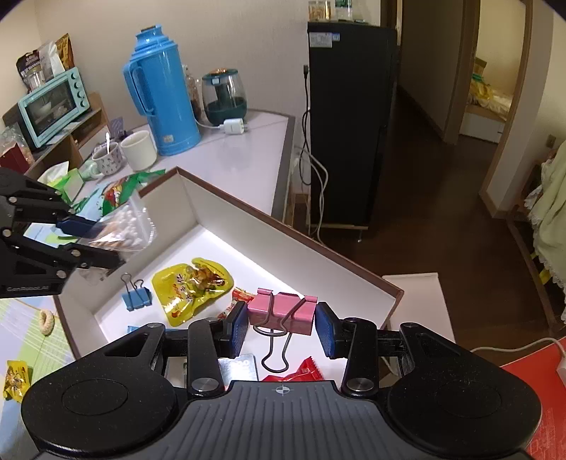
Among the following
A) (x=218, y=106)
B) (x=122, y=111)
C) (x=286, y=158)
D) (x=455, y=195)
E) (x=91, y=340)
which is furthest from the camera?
(x=455, y=195)

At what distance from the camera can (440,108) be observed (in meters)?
2.041

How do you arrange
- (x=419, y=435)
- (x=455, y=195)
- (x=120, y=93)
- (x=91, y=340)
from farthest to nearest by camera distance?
(x=455, y=195)
(x=120, y=93)
(x=91, y=340)
(x=419, y=435)

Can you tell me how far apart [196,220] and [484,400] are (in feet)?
1.483

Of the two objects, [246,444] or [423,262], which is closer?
[246,444]

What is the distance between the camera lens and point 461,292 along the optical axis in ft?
3.643

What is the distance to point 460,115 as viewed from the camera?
186.3 cm

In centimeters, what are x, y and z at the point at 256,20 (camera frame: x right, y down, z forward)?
(-11.3, -94.6, 80.9)

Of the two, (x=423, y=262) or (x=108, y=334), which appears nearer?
(x=108, y=334)

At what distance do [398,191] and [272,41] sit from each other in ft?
3.957

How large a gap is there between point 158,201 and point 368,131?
806 mm

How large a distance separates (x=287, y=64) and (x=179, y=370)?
1.180 meters

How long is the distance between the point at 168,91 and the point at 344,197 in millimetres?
843

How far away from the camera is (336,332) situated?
96mm

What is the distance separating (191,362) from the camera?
0.221ft

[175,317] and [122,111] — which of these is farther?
[122,111]

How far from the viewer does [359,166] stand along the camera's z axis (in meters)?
1.006

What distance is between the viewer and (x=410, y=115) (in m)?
2.482

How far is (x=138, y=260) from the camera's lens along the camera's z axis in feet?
1.219

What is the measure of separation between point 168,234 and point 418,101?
3238 millimetres

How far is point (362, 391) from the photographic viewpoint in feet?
0.181

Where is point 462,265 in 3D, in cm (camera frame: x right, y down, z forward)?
(98.7, 11.0, 121.4)

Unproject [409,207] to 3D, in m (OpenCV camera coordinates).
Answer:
(0.791, -0.234, 1.511)
